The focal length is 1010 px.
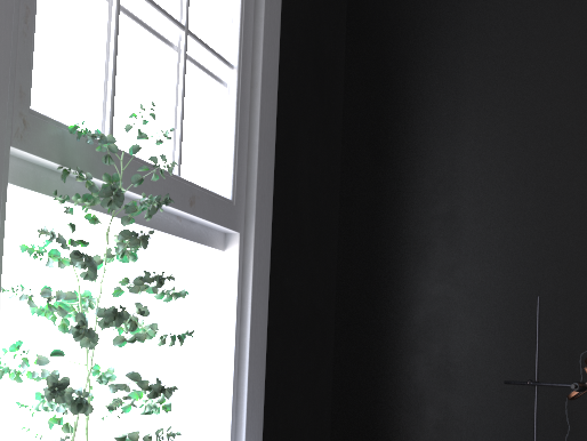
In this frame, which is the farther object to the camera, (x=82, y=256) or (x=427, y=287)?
(x=427, y=287)

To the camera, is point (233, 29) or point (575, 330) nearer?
point (233, 29)

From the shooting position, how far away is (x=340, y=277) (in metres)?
5.01

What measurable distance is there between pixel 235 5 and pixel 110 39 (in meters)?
0.93

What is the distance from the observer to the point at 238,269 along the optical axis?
3430mm

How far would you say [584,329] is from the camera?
4.62m

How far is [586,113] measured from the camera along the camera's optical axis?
4.76 m

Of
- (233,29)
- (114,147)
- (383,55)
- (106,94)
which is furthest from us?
(383,55)

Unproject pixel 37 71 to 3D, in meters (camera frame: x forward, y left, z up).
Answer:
(2.31, 0.58, 0.33)

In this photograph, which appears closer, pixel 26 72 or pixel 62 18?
pixel 26 72

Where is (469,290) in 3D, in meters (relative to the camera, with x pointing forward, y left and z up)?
(4.80, -0.84, -0.34)

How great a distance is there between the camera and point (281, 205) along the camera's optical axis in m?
4.21

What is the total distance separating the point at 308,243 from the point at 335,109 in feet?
2.58

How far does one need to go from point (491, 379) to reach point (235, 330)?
5.79 feet

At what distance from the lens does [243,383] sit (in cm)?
343

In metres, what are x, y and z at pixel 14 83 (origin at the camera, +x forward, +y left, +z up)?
(2.18, 0.59, 0.29)

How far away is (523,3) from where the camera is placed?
493 cm

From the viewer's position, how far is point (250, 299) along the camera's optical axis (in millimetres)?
3465

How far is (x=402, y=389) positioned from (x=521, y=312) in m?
0.67

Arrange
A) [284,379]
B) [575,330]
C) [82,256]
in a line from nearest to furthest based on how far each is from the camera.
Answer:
[82,256]
[284,379]
[575,330]

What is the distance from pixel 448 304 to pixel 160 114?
91.2 inches

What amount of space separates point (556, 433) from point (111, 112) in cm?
286

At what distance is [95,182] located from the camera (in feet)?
8.38
